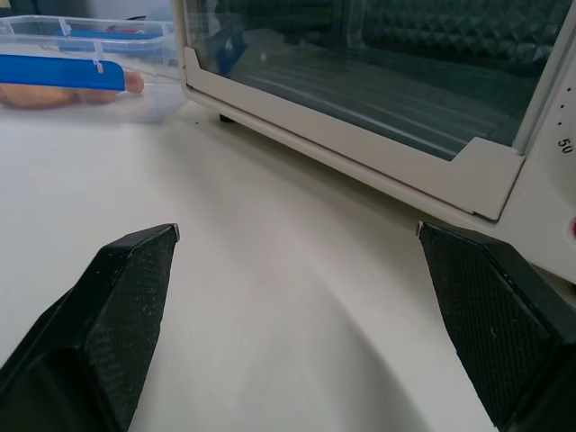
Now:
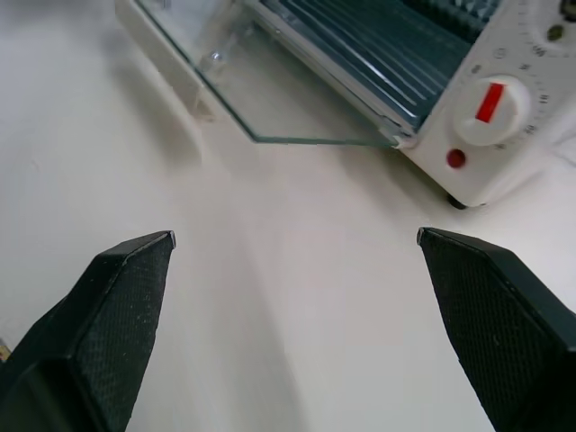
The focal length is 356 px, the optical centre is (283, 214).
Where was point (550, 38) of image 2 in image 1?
out of view
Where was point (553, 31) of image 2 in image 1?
out of view
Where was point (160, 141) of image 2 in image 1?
hidden
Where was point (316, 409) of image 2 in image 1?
out of view
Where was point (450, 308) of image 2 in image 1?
on the gripper
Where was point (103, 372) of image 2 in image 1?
on the gripper
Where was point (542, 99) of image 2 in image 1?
out of view
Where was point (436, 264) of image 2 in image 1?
on the gripper
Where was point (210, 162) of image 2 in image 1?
hidden
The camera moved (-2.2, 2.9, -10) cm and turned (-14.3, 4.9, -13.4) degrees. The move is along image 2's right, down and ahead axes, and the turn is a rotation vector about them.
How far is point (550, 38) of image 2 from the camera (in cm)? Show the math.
In image 1: out of view, so can't triangulate
Depth by eye ≈ 17.8 cm
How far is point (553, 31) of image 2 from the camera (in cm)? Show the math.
In image 1: out of view, so can't triangulate
Depth by eye ≈ 17.6 cm
